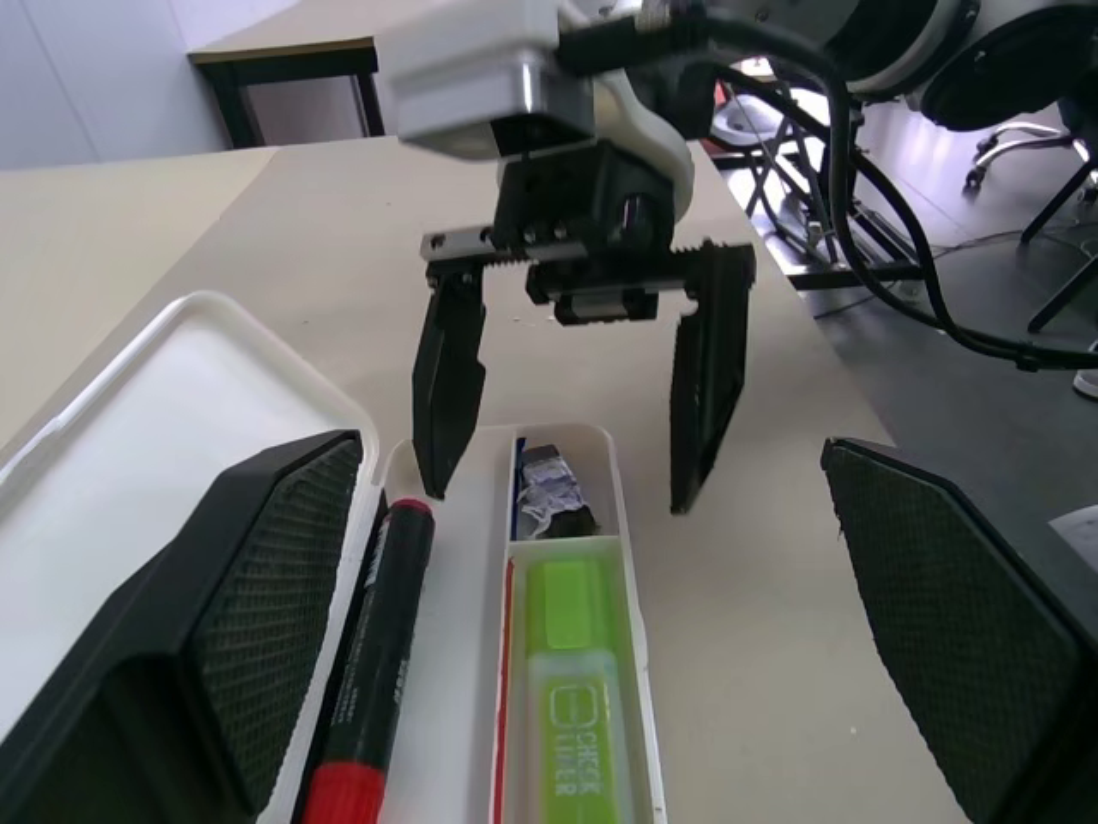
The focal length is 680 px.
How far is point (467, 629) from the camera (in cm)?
21.0
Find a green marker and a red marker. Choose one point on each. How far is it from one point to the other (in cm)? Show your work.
Green marker: at (577, 751), depth ≈ 16.5 cm
Red marker: at (349, 780), depth ≈ 15.9 cm
Difference across the image ≈ 5.5 cm
Depth difference = 16.5 − 15.9 = 0.6 cm
Distance = √(difference across the image² + depth difference²) = √(5.5² + 0.6²) = 5.5 cm
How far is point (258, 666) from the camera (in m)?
0.067
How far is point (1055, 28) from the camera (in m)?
0.233
